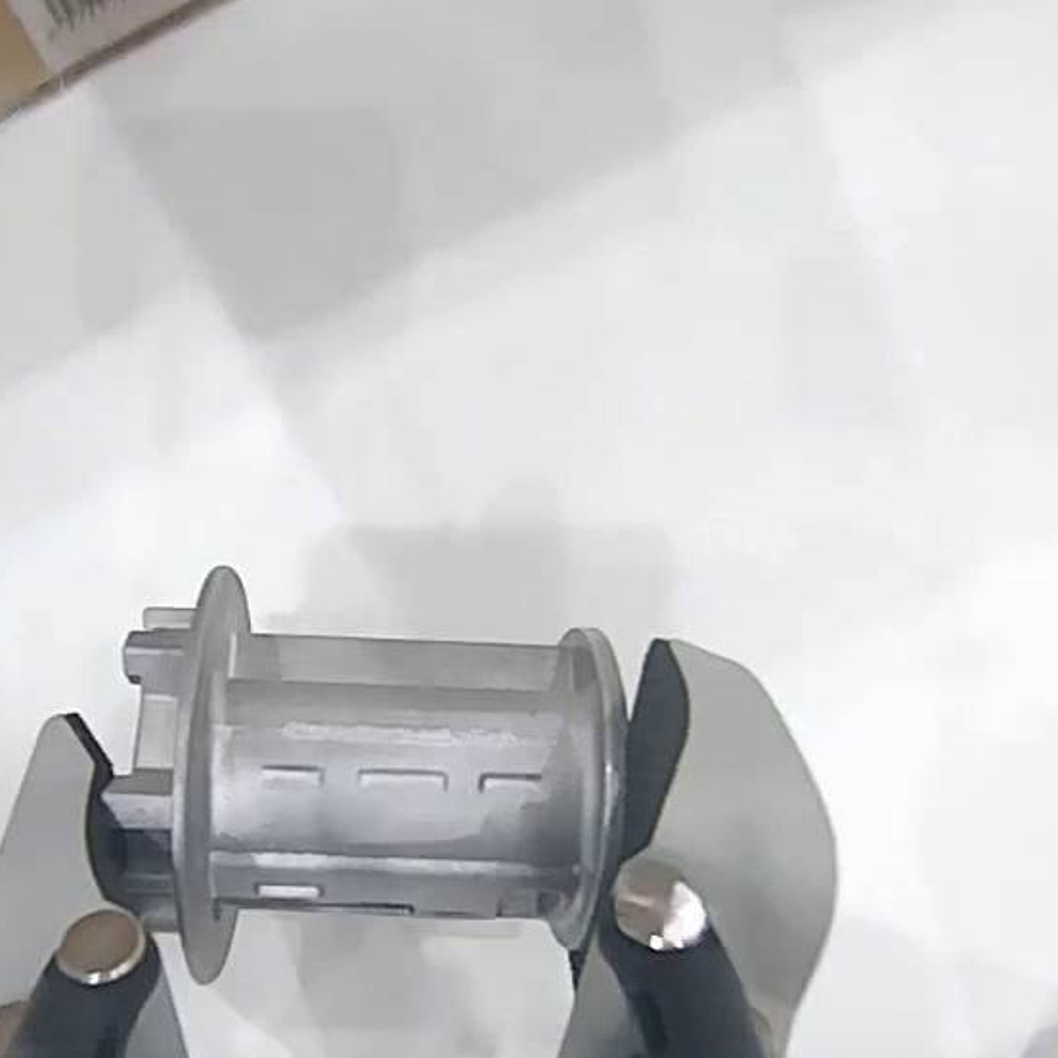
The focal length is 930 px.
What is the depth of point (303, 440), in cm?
18.5
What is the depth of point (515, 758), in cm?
10.1
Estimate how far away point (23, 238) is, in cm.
19.3
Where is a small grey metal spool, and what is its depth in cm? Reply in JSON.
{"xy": [303, 773], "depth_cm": 10.3}
